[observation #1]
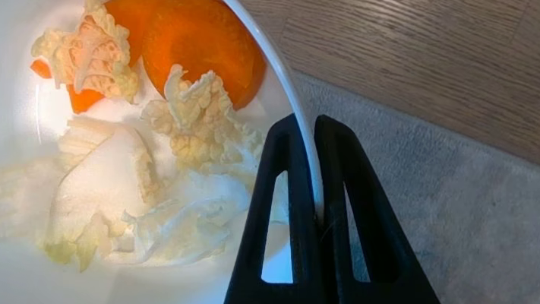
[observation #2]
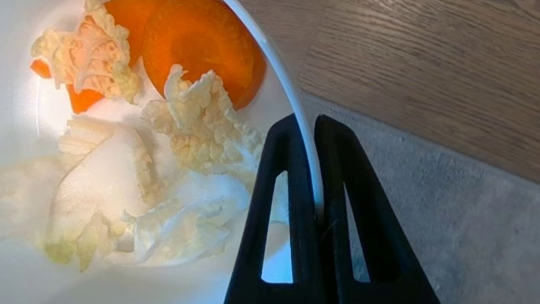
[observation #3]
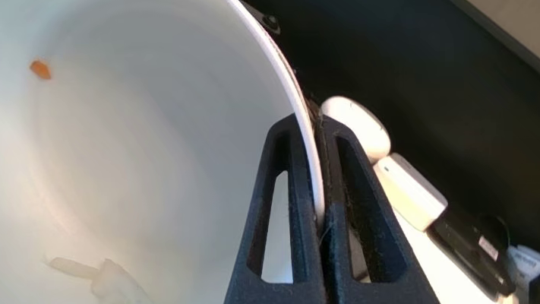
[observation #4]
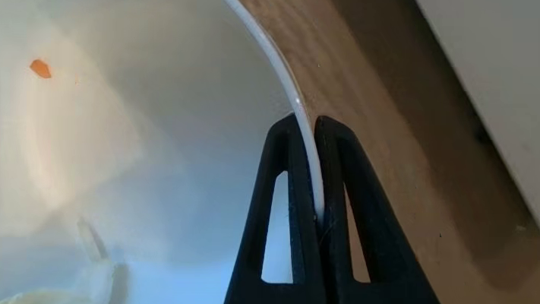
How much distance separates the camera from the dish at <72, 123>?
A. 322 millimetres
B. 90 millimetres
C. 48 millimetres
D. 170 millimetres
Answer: D. 170 millimetres
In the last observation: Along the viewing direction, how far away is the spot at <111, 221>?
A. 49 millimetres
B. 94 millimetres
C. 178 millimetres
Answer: C. 178 millimetres
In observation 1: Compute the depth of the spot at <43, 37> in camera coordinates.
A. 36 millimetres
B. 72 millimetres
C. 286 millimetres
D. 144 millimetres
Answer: D. 144 millimetres
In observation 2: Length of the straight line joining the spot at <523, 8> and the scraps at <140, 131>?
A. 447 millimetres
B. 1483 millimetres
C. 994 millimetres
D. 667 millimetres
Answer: D. 667 millimetres
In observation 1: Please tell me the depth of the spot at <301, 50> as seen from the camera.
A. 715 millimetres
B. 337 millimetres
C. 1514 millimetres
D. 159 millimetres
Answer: A. 715 millimetres
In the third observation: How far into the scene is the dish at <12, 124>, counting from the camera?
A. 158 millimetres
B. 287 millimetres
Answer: A. 158 millimetres
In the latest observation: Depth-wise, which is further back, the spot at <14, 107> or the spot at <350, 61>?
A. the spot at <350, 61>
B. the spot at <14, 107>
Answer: A. the spot at <350, 61>
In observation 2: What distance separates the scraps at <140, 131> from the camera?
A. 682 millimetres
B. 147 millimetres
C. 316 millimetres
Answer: B. 147 millimetres
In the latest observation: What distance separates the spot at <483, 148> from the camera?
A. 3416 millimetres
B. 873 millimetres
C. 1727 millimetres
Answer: B. 873 millimetres
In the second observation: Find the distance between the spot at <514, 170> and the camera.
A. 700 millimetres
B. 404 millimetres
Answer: A. 700 millimetres
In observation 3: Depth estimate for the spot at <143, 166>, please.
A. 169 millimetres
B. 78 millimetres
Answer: A. 169 millimetres
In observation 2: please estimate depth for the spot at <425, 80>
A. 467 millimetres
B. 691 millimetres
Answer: B. 691 millimetres
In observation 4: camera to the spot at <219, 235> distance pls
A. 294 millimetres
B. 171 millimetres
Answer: B. 171 millimetres
